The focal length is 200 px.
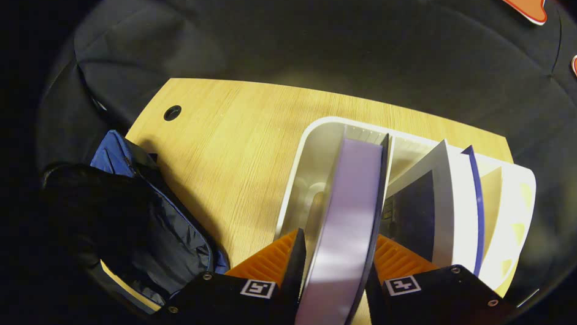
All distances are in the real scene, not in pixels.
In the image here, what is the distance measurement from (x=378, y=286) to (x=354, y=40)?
354 millimetres

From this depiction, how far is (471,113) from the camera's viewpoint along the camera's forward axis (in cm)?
31.4

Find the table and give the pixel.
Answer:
(232, 137)

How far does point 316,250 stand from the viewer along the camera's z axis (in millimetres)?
98

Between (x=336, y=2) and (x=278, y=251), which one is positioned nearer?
(x=278, y=251)

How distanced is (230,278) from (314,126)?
6.80 inches

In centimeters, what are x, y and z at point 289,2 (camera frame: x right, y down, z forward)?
(-1.4, -26.7, 20.0)

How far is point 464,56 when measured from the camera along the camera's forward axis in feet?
0.586

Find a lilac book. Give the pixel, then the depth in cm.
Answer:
(347, 198), 10.9 cm

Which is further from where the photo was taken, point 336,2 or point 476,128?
point 476,128

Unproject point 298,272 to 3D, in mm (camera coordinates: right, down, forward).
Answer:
(3, 73, 99)

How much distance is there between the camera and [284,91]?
0.445 metres

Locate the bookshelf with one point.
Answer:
[305,167]

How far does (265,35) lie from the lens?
28.9 cm

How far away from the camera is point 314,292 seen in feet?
0.284

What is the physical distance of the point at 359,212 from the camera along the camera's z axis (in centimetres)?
10.5

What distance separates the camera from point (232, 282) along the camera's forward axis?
7.4 cm

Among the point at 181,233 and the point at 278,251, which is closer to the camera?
the point at 278,251

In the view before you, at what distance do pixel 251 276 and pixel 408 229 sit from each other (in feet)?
0.464

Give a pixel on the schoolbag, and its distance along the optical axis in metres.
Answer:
(176, 241), 0.284 metres

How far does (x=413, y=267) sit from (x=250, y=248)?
28.1 cm
